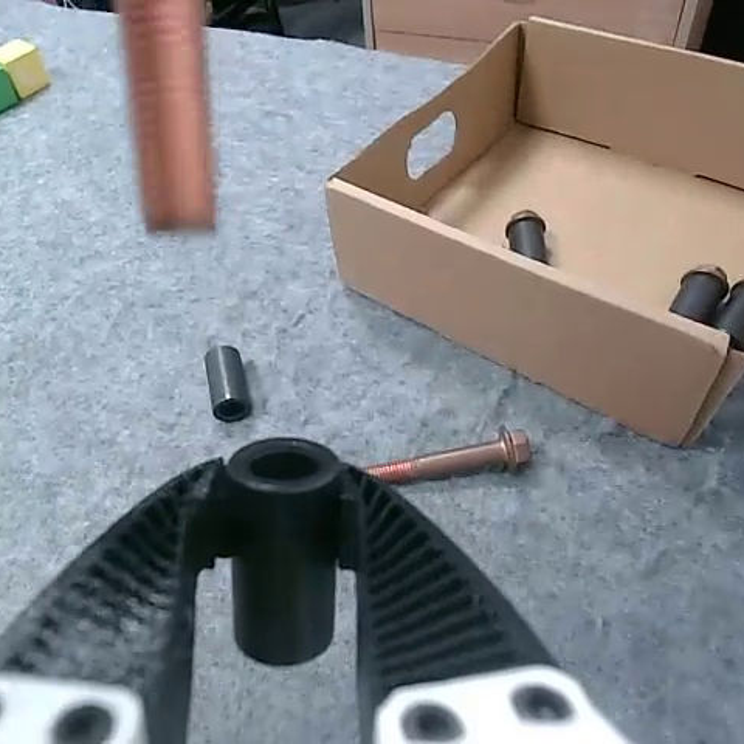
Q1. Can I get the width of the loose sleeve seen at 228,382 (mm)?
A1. 17 millimetres

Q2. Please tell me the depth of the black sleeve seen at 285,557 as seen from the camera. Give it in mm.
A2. 121 millimetres

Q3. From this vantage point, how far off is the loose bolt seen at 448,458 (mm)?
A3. 282 millimetres

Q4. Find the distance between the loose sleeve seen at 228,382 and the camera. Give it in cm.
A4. 31.2 centimetres

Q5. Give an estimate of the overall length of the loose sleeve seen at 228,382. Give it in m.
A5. 0.036 metres

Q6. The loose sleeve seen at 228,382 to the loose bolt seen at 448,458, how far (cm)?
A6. 10.1 centimetres

